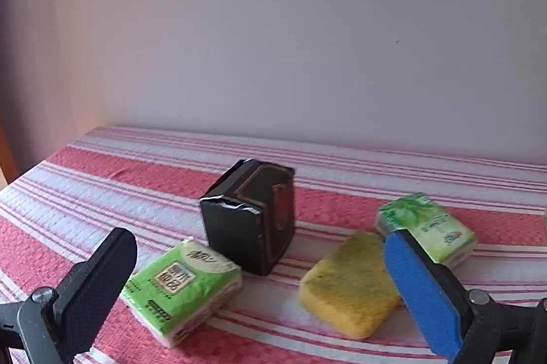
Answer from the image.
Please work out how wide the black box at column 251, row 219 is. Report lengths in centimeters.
About 6.8 centimeters
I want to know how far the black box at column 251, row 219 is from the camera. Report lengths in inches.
About 7.1 inches
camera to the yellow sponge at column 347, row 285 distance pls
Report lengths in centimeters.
About 16.2 centimeters
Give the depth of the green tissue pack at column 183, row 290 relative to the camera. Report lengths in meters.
About 0.162 meters
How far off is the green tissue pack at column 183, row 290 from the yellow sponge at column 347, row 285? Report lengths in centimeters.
About 9.9 centimeters
